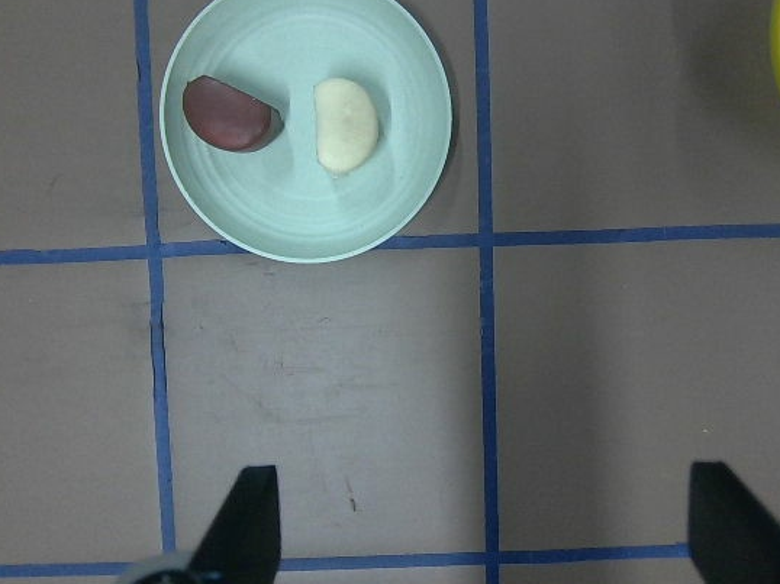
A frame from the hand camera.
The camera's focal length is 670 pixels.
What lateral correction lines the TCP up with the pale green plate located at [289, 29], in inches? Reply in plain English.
The lateral shift required before the jaws line up with the pale green plate located at [289, 29] is 4 in left.
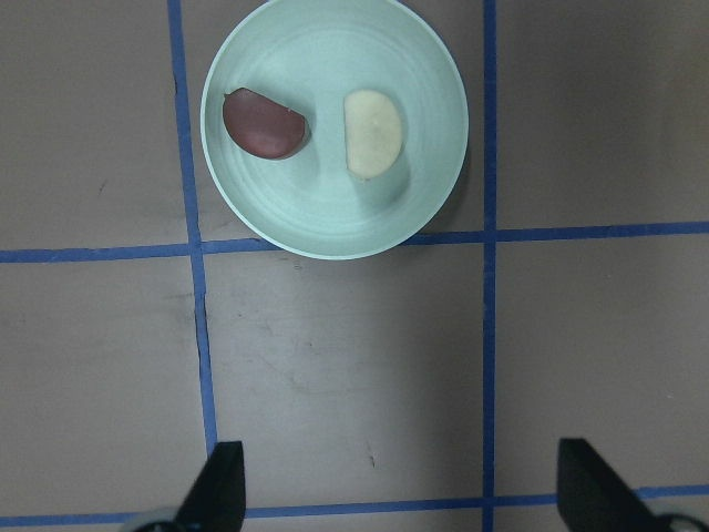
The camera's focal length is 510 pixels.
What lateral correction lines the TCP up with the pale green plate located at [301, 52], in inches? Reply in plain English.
The lateral shift required before the jaws line up with the pale green plate located at [301, 52] is 2 in left.
